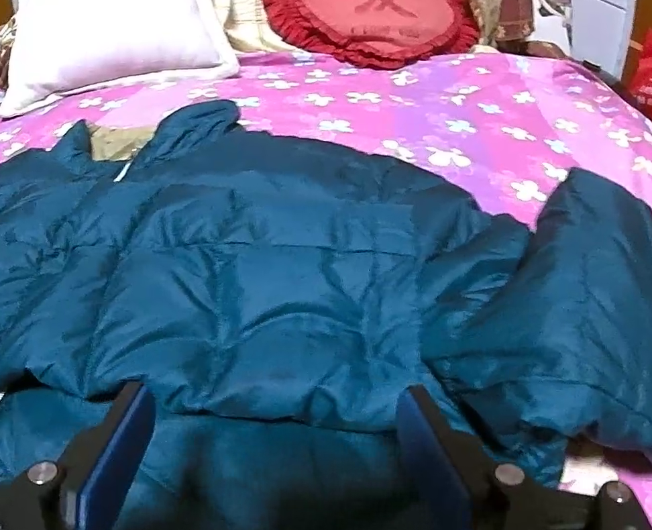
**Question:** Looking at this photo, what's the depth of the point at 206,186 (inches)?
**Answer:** 10.2 inches.

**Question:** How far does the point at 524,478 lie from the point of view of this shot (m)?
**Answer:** 0.072 meters.

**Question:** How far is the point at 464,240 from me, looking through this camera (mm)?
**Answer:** 252 millimeters.

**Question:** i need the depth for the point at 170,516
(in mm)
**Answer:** 127 millimeters.

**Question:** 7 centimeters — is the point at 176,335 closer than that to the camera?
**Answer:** No.

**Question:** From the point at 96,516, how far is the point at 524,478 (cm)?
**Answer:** 9.0 centimeters.

